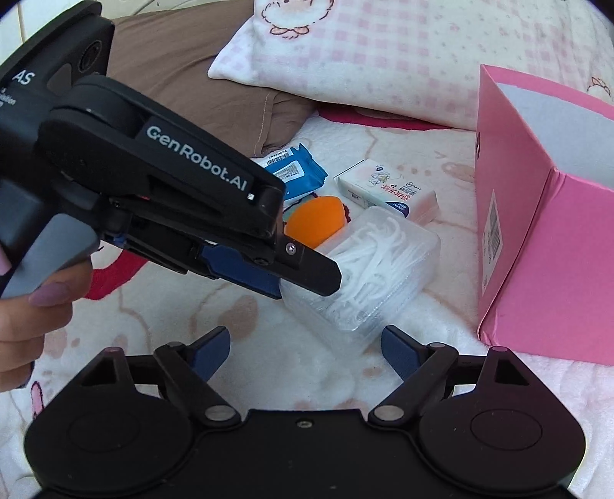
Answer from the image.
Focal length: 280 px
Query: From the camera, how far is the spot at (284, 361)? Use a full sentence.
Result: Along the camera's viewing axis, the spot at (284, 361) is 15.6 cm out.
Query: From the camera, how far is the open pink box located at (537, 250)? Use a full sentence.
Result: Along the camera's viewing axis, the open pink box located at (537, 250) is 7.7 cm out.
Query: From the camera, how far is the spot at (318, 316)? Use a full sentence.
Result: Along the camera's viewing axis, the spot at (318, 316) is 14.9 cm out.
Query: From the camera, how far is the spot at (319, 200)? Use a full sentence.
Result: Along the camera's viewing axis, the spot at (319, 200) is 19.2 cm out.
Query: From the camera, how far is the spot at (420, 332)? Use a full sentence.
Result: Along the camera's viewing axis, the spot at (420, 332) is 15.0 cm out.
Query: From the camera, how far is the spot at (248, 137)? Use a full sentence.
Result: Along the camera's viewing axis, the spot at (248, 137) is 34.4 cm out.
